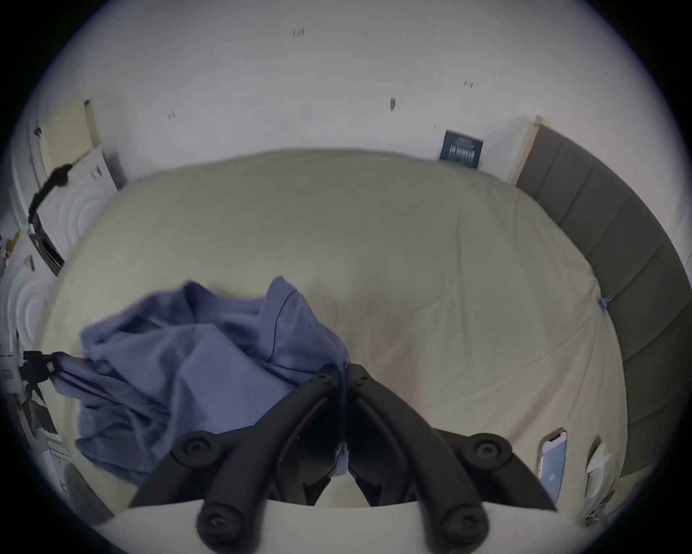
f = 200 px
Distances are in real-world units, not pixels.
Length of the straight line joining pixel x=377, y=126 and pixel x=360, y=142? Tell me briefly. They're about 93 millimeters apart.
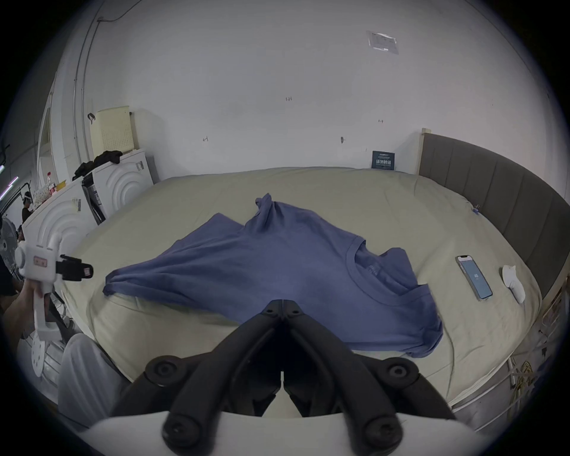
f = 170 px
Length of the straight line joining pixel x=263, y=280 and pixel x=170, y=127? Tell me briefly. They're about 1475 millimeters apart.
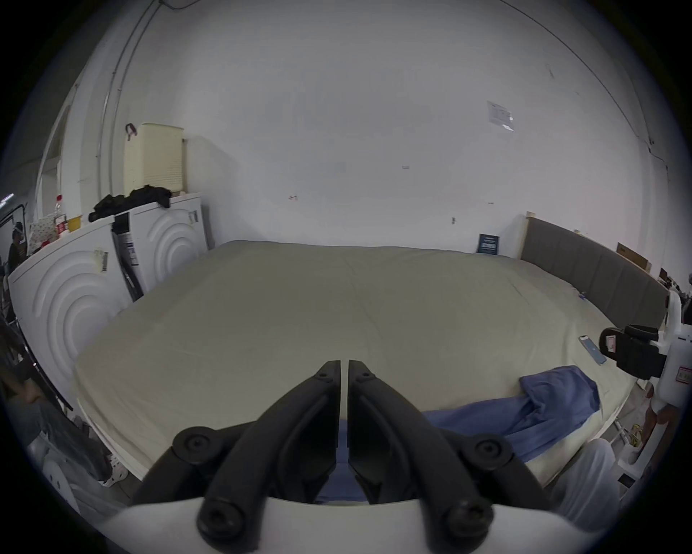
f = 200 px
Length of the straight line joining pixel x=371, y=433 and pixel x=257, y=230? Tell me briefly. They're about 1325 millimeters apart.
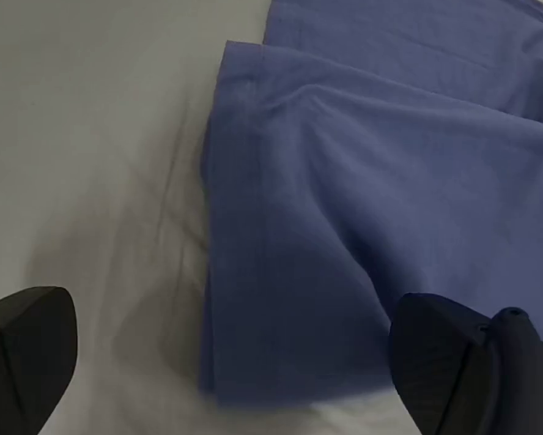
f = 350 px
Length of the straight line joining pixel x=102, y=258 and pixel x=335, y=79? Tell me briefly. They're about 134 millimeters apart.
